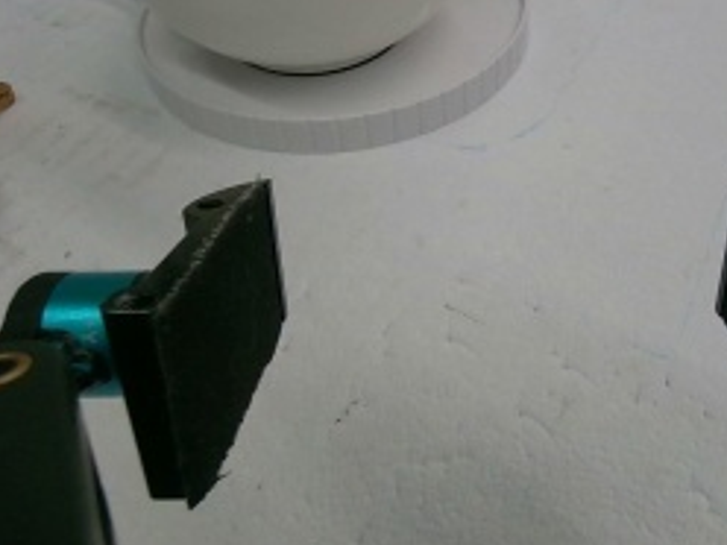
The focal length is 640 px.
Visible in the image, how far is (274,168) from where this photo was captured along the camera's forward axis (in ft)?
0.774

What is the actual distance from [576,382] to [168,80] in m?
0.190

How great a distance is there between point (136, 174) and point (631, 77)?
197 mm

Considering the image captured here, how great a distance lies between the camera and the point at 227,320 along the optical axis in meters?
0.094

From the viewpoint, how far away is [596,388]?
0.548 feet

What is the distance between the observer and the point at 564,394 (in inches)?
6.60

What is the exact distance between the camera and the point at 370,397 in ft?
0.572

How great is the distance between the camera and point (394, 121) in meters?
0.233

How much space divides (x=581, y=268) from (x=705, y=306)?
38 mm

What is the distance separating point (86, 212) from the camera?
0.759 feet

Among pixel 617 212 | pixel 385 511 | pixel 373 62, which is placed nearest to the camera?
pixel 385 511

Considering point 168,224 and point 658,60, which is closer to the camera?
point 168,224

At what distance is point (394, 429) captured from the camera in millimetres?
168

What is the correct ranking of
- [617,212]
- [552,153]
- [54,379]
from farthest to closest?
[552,153] → [617,212] → [54,379]

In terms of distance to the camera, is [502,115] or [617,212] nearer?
[617,212]

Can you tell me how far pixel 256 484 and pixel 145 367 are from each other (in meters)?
0.096

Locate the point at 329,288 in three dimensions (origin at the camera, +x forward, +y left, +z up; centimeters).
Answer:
(19.9, 1.0, -0.5)

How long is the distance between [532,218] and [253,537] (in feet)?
0.413

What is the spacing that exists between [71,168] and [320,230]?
10.0 centimetres

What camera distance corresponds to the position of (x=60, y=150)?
0.254 meters

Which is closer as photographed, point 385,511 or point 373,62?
point 385,511

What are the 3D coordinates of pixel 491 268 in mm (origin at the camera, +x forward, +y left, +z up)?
(197, -40, 1)

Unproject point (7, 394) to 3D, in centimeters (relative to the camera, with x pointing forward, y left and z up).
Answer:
(7.0, 3.5, -1.2)
